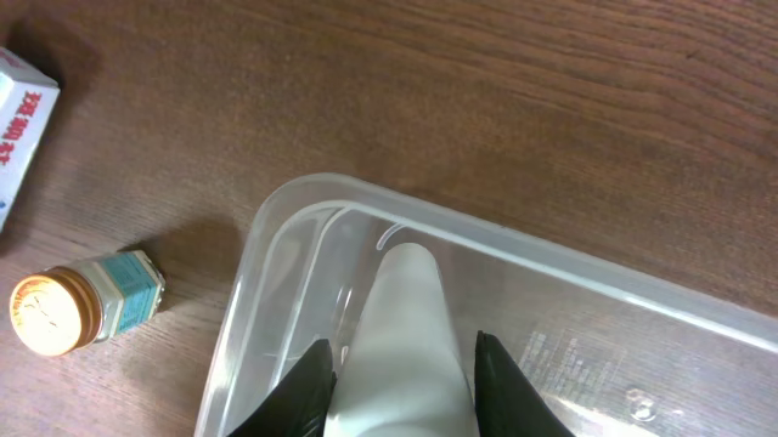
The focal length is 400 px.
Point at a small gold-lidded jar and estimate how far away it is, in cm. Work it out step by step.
Position in the image: (82, 301)
Edge pixels: (75, 263), (101, 340)
Size in the image = √((101 − 75)² + (340 − 263)²) = 81 px
Real size ≈ 3.9 cm
Depth = focal length × real size ÷ size in the image = 400 × 3.9 ÷ 81 = 19.3 cm
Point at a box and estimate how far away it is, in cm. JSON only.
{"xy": [28, 89], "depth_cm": 19.8}
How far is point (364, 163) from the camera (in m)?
0.19
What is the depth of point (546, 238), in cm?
18.3
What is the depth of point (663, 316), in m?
0.18
